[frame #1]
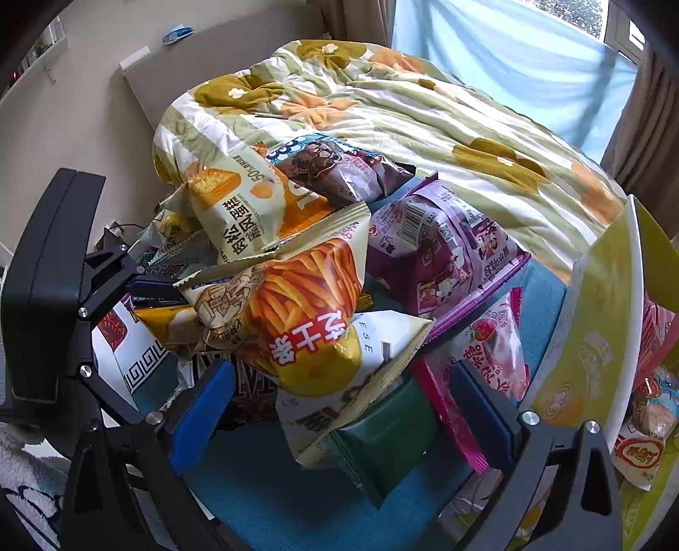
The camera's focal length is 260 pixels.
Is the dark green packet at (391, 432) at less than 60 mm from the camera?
No.

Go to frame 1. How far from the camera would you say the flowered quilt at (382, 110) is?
Looks like 695 mm.

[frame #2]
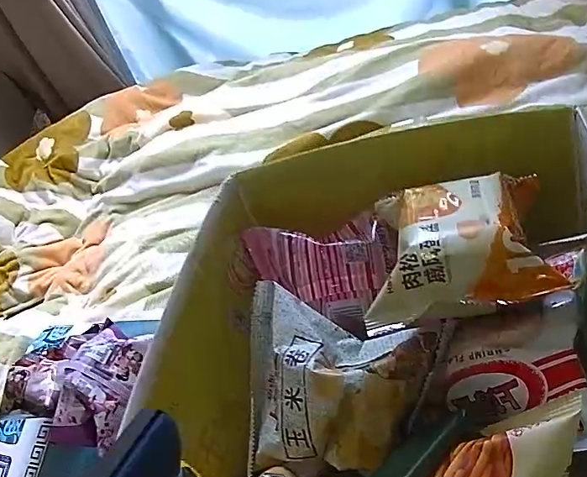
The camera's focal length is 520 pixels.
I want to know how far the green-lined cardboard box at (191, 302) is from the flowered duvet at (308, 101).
Somewhere around 811 mm.

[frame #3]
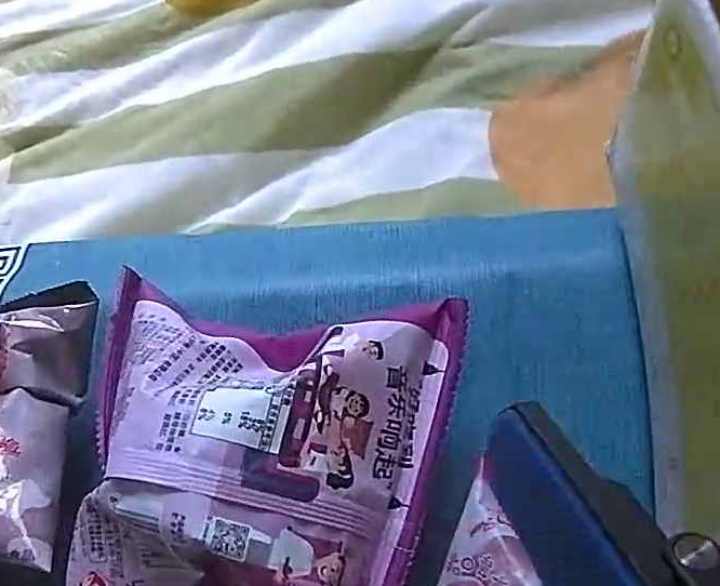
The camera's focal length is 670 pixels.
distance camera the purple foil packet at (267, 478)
I'd estimate 164 mm.

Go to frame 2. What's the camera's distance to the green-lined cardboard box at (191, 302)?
309 mm.

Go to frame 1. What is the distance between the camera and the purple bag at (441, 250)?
That's 151 mm.

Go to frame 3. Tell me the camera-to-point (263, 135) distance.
Its depth is about 491 mm.

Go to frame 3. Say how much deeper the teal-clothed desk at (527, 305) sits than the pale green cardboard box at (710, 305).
Close to 83 mm.

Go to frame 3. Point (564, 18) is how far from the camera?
It's roughly 494 mm from the lens.

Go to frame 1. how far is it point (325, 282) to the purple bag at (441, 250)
Approximately 84 mm.

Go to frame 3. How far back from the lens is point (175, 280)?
Point (175, 280) sits about 262 mm away.

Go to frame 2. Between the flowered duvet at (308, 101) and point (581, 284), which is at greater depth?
The flowered duvet at (308, 101), by depth.

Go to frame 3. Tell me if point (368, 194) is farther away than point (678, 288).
Yes.

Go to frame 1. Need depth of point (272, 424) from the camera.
That's 166 mm.

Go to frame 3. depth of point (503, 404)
Somewhere near 229 mm.

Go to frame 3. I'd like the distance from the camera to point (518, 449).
That's 117 mm.

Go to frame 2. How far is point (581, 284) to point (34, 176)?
It comes to 1375 mm.

